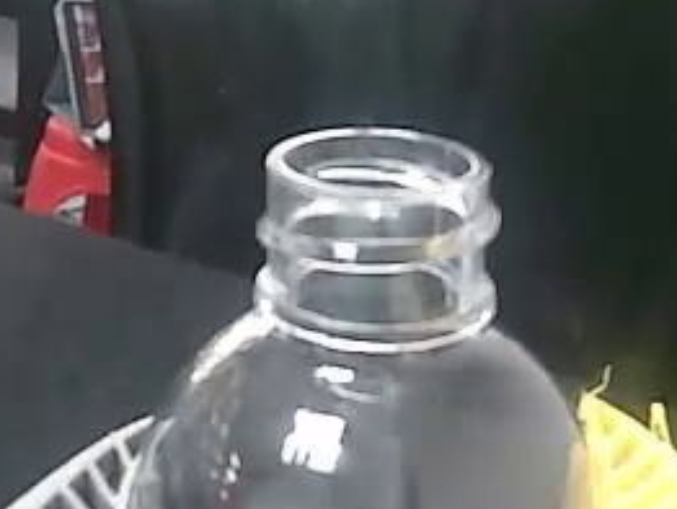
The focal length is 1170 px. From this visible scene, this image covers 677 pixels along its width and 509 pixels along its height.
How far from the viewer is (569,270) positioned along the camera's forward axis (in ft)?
2.44

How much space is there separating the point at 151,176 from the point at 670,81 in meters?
0.35

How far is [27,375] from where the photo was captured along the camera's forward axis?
422 mm

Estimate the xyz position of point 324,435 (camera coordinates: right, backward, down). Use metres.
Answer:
(-0.001, -0.101, 0.015)

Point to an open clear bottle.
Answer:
[357,497]

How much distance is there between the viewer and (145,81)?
782 mm

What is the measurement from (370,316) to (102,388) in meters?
0.33

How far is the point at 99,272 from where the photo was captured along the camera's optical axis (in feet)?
1.65

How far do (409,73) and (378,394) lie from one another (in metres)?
0.60

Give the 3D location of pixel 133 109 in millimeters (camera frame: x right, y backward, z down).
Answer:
(-141, -802, -99)

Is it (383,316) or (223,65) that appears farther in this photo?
(223,65)

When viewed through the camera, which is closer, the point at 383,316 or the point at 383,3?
the point at 383,316

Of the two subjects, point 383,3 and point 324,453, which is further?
point 383,3

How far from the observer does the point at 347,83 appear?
701 mm

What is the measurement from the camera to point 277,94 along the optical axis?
726 mm

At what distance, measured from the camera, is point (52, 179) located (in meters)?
1.69

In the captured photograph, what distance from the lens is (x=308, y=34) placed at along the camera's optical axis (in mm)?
694

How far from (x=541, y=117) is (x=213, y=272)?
26.0 cm
